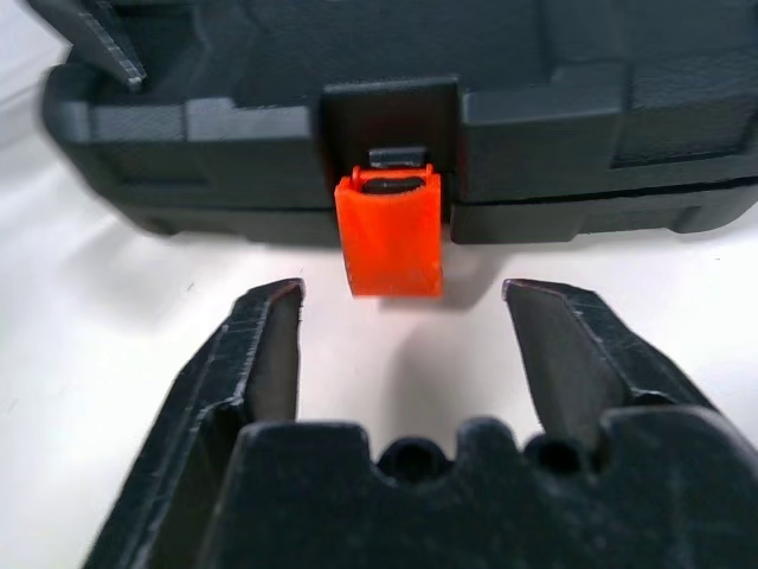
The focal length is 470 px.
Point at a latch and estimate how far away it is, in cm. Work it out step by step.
Pixel: (390, 231)
Edges: (387, 168), (390, 297)
Span in the image = √((390 - 387)² + (297 - 168)²) = 129 px
Actual span ≈ 3.6 cm
Depth = focal length · actual span / span in the image = 470 · 3.6 / 129 = 13.1 cm
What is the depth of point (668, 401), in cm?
6.2
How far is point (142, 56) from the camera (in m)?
0.141
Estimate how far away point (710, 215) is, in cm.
13.8
